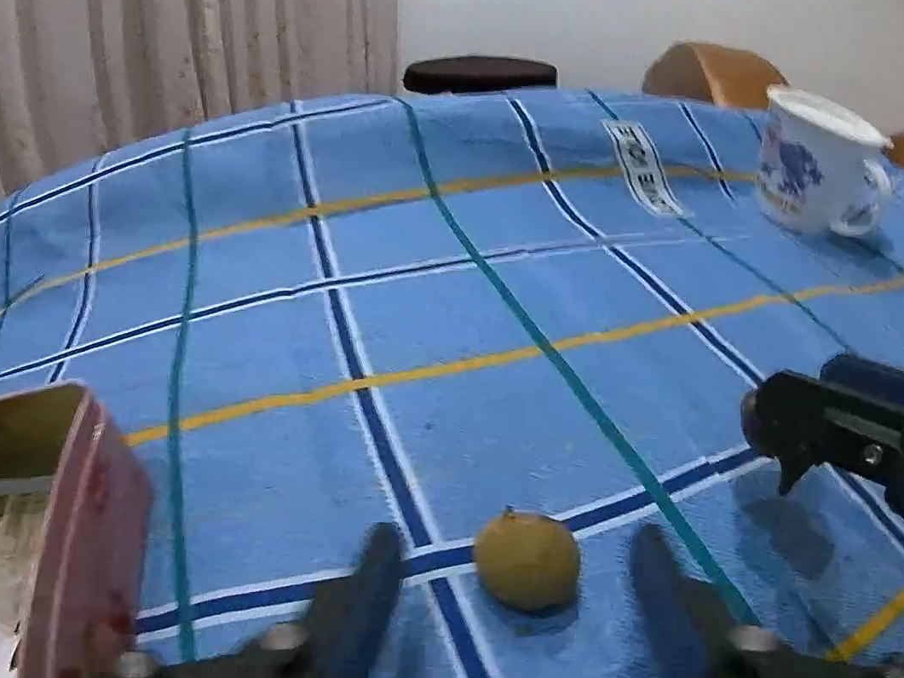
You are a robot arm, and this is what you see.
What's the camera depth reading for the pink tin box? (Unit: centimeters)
10.0 centimeters.
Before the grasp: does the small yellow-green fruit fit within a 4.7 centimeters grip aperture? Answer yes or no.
Yes.
